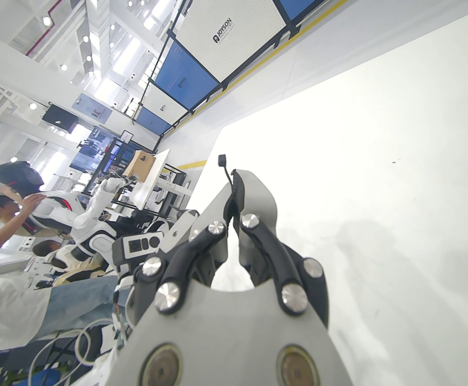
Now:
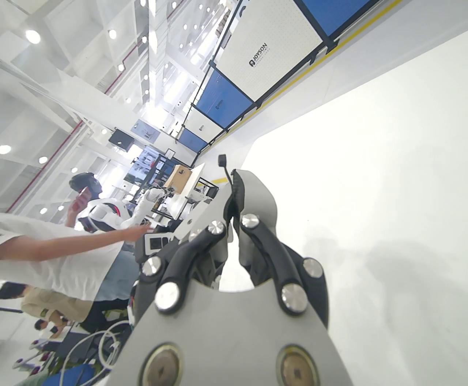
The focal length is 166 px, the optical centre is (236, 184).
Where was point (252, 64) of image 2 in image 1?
[216, 40]
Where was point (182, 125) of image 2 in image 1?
[140, 103]
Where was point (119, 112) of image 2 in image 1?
[53, 82]
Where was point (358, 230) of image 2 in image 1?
[309, 217]
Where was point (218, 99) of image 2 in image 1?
[180, 77]
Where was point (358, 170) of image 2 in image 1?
[311, 167]
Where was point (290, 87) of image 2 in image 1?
[256, 70]
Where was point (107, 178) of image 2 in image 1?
[45, 166]
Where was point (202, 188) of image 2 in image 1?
[167, 175]
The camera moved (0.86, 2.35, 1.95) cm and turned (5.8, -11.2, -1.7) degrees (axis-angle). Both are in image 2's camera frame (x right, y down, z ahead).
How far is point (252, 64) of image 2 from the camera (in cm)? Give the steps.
Same point in image 1: (216, 40)
Lens distortion: small
Without the rotation = (216, 40) rotated by (-5.8, 11.2, 1.7) degrees = (253, 67)
Parallax in y = 67 − 64 = 3 px, too small to triangulate
Depth by eye ≈ 244.7 cm
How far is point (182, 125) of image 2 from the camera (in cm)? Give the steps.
Same point in image 1: (140, 103)
Lens distortion: small
Without the rotation = (140, 103) rotated by (-5.8, 11.2, 1.7) degrees = (184, 127)
Parallax in x = 184 − 182 = 2 px, too small to triangulate
Depth by eye ≈ 470.7 cm
